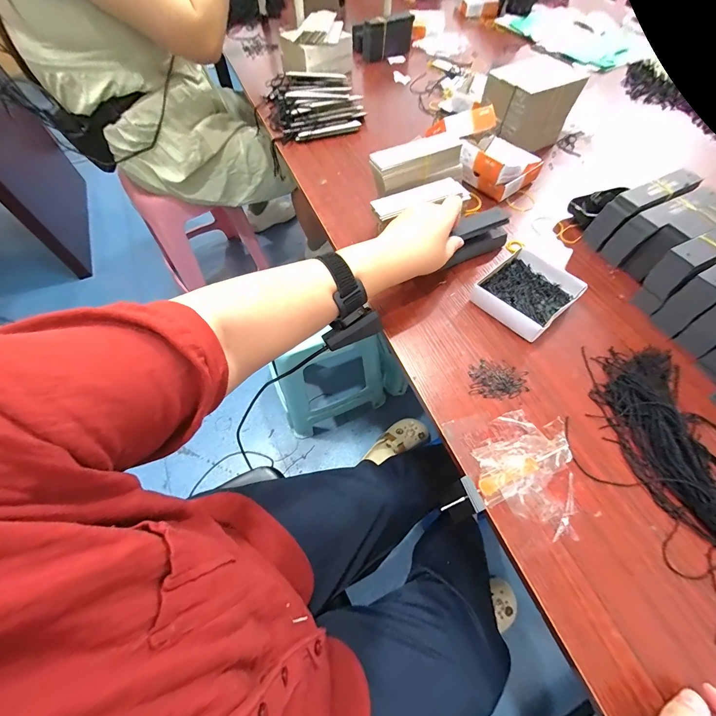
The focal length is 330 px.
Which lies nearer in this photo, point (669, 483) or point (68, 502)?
point (68, 502)

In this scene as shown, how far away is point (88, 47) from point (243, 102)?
52.7 cm

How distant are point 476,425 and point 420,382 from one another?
0.076 m

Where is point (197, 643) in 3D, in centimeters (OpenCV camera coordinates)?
(-9.6, 17.1, 19.6)

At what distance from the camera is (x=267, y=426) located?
1.121 m

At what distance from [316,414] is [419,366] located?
2.169 ft

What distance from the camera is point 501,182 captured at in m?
0.519

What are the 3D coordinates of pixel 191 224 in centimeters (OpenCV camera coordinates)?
(-75.8, -60.7, 148.3)

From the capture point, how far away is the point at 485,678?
388 mm

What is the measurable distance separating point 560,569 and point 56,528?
1.165 feet

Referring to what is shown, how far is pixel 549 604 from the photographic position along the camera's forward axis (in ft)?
0.896

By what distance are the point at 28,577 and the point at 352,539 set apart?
0.399m

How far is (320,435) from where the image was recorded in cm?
111.0

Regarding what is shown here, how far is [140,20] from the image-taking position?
64.5 centimetres

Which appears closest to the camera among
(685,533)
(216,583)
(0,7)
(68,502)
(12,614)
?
(12,614)

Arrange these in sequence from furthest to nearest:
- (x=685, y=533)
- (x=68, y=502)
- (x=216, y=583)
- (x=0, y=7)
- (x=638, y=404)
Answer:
(x=0, y=7)
(x=638, y=404)
(x=685, y=533)
(x=216, y=583)
(x=68, y=502)

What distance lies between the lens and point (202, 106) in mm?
902

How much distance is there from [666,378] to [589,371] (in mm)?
83

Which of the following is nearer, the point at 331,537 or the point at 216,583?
the point at 216,583

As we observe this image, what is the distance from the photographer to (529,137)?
0.588m

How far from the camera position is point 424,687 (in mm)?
383

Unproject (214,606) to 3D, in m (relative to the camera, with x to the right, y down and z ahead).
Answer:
(-0.095, 0.164, 0.216)
